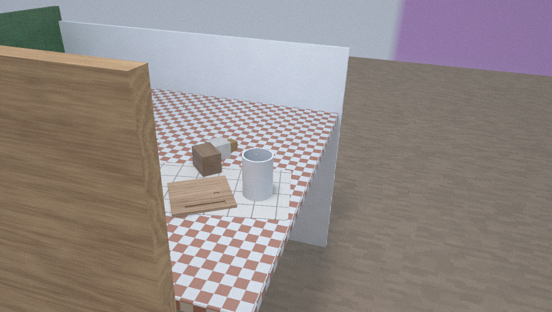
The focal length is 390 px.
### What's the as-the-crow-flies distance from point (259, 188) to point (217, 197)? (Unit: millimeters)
102 millimeters

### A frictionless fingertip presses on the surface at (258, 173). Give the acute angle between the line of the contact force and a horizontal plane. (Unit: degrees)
0 degrees

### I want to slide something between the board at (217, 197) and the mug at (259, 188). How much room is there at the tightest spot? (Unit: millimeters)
25 millimeters

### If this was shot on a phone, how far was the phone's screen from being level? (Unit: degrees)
63 degrees

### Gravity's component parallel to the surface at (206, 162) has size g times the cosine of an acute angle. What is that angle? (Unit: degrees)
1 degree

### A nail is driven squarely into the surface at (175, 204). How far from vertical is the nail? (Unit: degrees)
0 degrees

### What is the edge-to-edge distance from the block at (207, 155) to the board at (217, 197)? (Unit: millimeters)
17 millimeters

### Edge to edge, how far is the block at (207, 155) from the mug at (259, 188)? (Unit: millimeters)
86 millimeters

